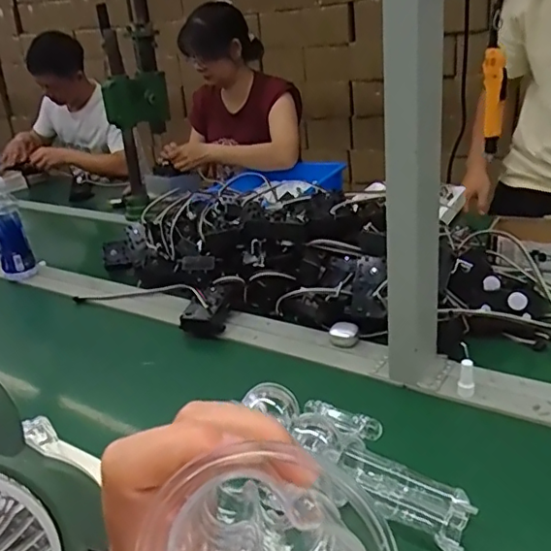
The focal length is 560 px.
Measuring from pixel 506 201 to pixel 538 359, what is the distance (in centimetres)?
83.0

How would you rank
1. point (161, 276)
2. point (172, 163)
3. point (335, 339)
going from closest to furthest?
1. point (335, 339)
2. point (161, 276)
3. point (172, 163)

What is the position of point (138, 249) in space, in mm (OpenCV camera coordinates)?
(-291, -54, 1184)

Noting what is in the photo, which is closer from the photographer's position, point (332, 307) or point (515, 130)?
point (332, 307)

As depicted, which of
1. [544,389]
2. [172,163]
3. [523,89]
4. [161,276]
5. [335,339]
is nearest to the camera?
[544,389]

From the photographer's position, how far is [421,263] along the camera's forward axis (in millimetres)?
698

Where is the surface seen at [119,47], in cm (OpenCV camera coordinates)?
(-39.3, -57.7, 141.2)

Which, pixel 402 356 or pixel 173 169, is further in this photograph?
pixel 173 169

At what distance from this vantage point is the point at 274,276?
0.973 m

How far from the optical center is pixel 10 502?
1.316ft

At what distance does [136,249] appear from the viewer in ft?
3.896

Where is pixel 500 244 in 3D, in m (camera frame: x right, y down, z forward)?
(0.416, -0.057, 1.036)

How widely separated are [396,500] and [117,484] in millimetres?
456

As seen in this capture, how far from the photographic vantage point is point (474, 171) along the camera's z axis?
1413 millimetres

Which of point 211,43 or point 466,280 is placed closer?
point 466,280

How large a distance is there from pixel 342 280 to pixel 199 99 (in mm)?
1017

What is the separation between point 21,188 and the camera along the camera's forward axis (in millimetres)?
2013

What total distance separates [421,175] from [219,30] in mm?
1146

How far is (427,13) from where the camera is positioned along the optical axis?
0.589 m

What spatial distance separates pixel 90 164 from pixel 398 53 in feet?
5.528

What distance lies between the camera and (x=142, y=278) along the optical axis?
111.9cm

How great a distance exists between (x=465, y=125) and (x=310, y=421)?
96.8 cm

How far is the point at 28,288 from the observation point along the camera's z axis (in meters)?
1.235
